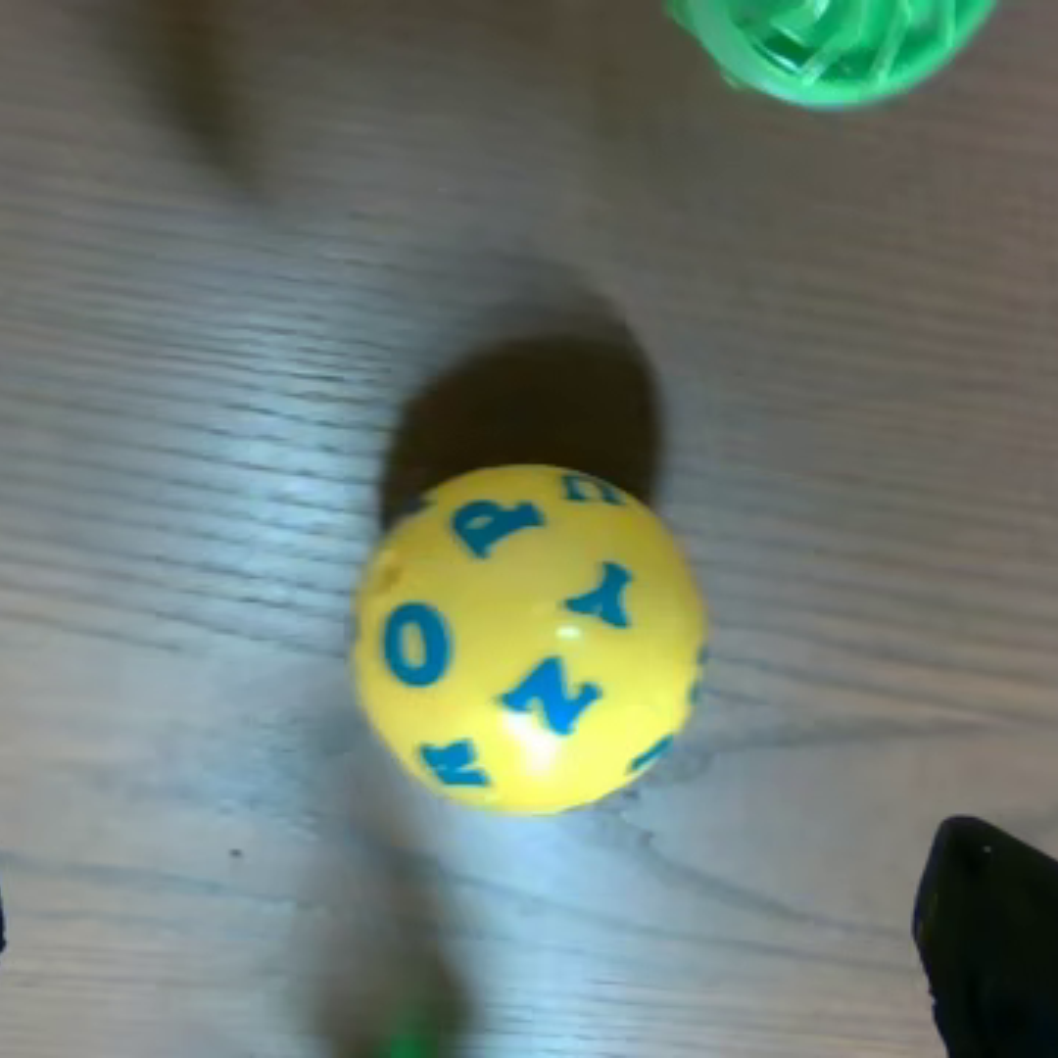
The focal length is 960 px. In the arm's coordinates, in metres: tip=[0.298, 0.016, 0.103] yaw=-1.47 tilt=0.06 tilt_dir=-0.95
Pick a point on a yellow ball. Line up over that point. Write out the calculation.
Yellow ball: at (527, 606)
Going straight down, the gripper lands at: (420, 554)
Error right in the image ~ 0.017 m
Error up in the image ~ -0.004 m
Image right, in the arm's axes = (cos(yaw), sin(yaw)) = (cos(-1.47), sin(-1.47)) = (0.101, -0.995)
Image up, in the arm's axes = (-sin(yaw), cos(yaw)) = (0.995, 0.101)
Move = error right * image right + error up * image up = 0.017 * (0.101, -0.995) + (-0.004) * (0.995, 0.101) = (-0.002, -0.017) m
Target = tip + move = (0.298, 0.016) + (-0.002, -0.017) = (0.296, -0.001) m
Distance to move = sqrt((-0.002)**2 + (-0.017)**2) = 0.017 m
Already lined up (within 0.02 m)? 0.017 < 0.02, so yes
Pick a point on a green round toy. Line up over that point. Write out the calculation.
Green round toy: at (833, 54)
Going straight down, the gripper lands at: (420, 554)
Error right in the image ~ 0.065 m
Error up in the image ~ 0.077 m
Image right, in the arm's axes = (cos(yaw), sin(yaw)) = (cos(-1.47), sin(-1.47)) = (0.101, -0.995)
Image up, in the arm's axes = (-sin(yaw), cos(yaw)) = (0.995, 0.101)
Move = error right * image right + error up * image up = 0.065 * (0.101, -0.995) + 0.077 * (0.995, 0.101) = (0.083, -0.057) m
Target = tip + move = (0.298, 0.016) + (0.083, -0.057) = (0.381, -0.041) m
Distance to move = sqrt(0.083**2 + (-0.057)**2) = 0.101 m
Already lined up (within 0.02 m)? 0.101 >= 0.02, so no
